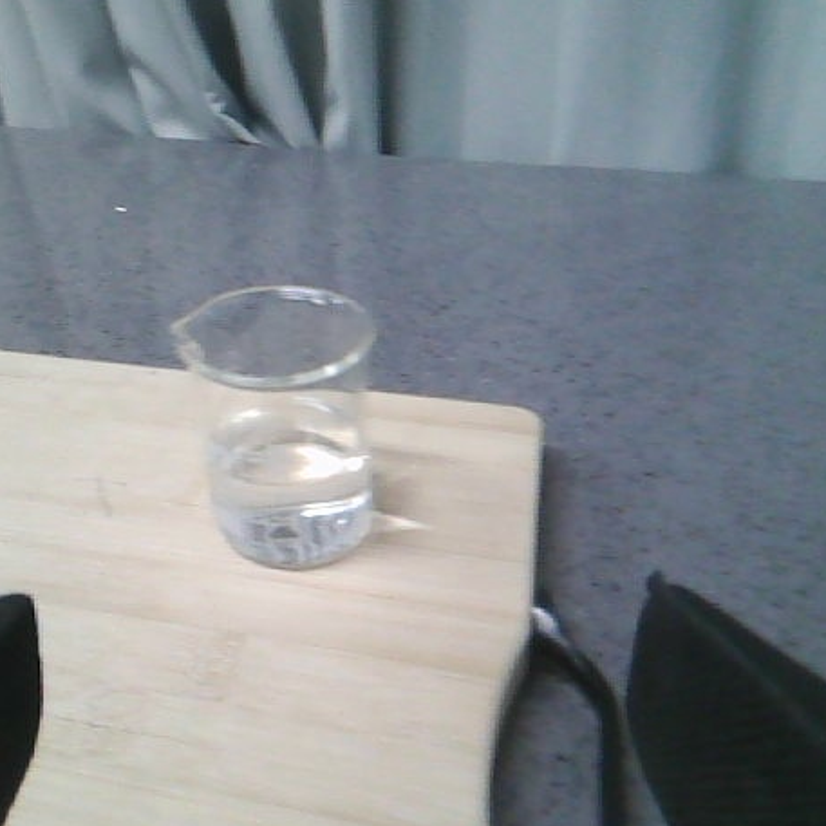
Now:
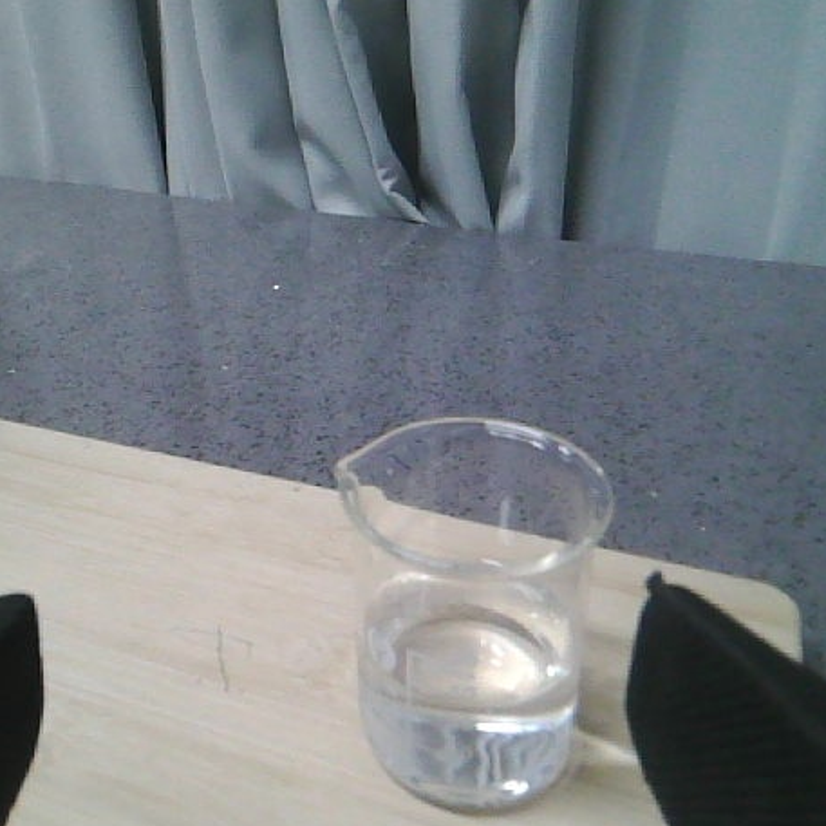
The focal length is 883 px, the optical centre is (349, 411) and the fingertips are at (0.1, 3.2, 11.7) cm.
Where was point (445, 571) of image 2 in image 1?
[259, 393]
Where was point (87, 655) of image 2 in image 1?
out of view
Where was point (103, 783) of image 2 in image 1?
[18, 583]
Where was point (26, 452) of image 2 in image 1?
out of view
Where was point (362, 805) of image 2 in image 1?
[221, 574]
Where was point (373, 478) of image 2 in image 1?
[201, 335]
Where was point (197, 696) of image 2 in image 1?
[86, 522]
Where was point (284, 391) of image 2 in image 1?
[137, 300]
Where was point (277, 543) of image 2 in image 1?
[140, 413]
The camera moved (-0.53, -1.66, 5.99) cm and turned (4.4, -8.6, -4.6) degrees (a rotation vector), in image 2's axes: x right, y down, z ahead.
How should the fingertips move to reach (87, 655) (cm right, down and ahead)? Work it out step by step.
Same point in image 1: out of view, so can't triangulate
Depth by eye ≈ 21.0 cm
Right of the camera = (x − centre x) × depth ÷ focal length = (87 − 349) × 21.0 ÷ 883 = -6.2 cm
Down from the camera = (y − centre y) × depth ÷ focal length = (655 − 411) × 21.0 ÷ 883 = 5.8 cm
Offset = (right, down, depth) − fingertips = (-6.2, 5.8, 21.0) − (0.1, 3.2, 11.7) = (-6.3, 2.6, 9.3) cm
Between the fingers? no
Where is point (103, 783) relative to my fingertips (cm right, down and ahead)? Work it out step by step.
Same point in image 1: (18, 583)
Lens distortion: small
Without the rotation = (18, 583) rotated by (-4.4, 8.6, 4.6) degrees = (143, 624)
Disparity in y = 624 − 783 = -159 px
Pixels from centre = 624 − 411 = 213 px
Depth = (focal length × move down − pixels from centre × move ahead) ÷ disparity = (883 × (-1.66) − 213 × 5.99) ÷ (-159) = (-1465.78 − 1275.87) ÷ (-159) = -2741.65 ÷ (-159) = 17.2 cm
Right of the camera = (x − centre x) × depth ÷ focal length = (103 − 349) × 17.2 ÷ 883 = -4.8 cm
Down from the camera = (y − centre y) × depth ÷ focal length = (783 − 411) × 17.2 ÷ 883 = 7.2 cm
Offset = (right, down, depth) − fingertips = (-4.8, 7.2, 17.2) − (0.1, 3.2, 11.7) = (-4.9, 4.0, 5.5) cm
Between the fingers? no
